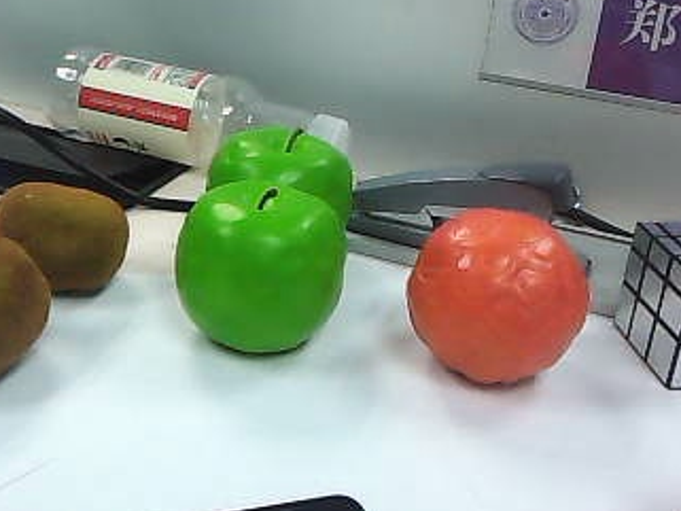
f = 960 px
Input: What's the depth of the spot at 317,304 in this frame?
(A) 43.5 cm
(B) 20.2 cm
Output: (A)
Input: What's the depth of the spot at 100,306 in this frame?
(A) 47.7 cm
(B) 30.3 cm
Output: (A)
Input: What's the depth of the spot at 455,497 in this frame?
(A) 37.9 cm
(B) 24.9 cm
(C) 57.6 cm
(D) 16.4 cm
Output: (A)
Input: What's the depth of the spot at 412,219 in this frame?
(A) 55.9 cm
(B) 238.2 cm
(C) 115.4 cm
Output: (A)
Input: What's the depth of the spot at 145,117 in this frame?
(A) 62.0 cm
(B) 116.2 cm
Output: (A)
